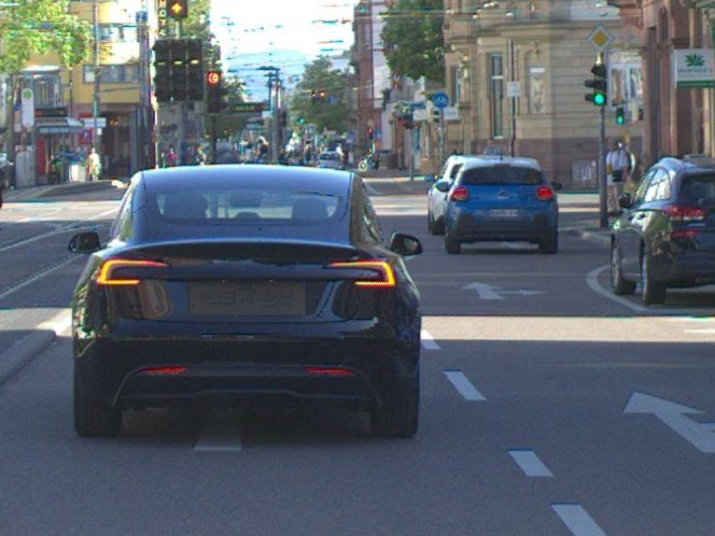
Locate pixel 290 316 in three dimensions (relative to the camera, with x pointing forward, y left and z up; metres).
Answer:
(18.49, 0.34, -0.24)

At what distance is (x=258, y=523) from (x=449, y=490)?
5.73 feet

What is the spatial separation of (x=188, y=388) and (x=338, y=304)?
0.86m

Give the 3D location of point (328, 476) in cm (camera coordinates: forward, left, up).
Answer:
(1771, 13, -99)

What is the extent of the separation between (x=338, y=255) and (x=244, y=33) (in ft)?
172

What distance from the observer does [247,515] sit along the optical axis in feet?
52.0

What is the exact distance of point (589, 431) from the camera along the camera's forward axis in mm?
20333

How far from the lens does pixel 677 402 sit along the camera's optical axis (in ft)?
72.8

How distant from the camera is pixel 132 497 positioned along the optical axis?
1654 cm

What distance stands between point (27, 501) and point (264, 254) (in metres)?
2.51

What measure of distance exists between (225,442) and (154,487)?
7.00 ft

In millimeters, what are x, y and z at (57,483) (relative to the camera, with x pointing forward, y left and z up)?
(17067, 1387, -990)

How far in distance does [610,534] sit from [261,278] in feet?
12.1

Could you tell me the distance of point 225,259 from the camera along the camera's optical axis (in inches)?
720

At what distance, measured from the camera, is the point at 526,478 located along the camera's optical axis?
1756 cm

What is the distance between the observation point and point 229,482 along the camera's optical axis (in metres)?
17.2

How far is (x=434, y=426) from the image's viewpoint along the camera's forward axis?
19.1 metres

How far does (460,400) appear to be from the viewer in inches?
872
